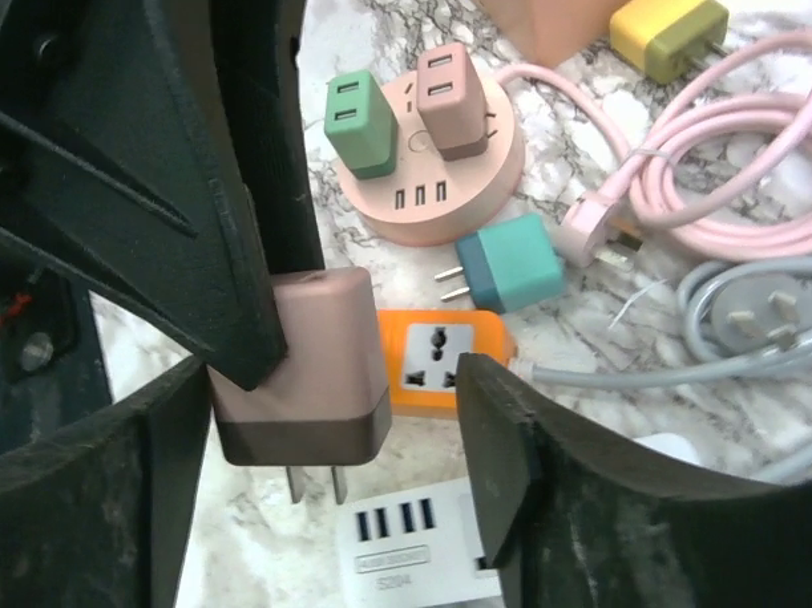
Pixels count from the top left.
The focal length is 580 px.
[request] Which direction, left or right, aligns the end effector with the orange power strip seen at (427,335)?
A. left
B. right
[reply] B.
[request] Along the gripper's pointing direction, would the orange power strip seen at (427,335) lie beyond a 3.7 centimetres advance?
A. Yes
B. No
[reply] A.
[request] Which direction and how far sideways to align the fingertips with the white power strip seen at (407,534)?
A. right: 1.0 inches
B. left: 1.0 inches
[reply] A.
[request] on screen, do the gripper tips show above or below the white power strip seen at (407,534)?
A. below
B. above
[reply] B.
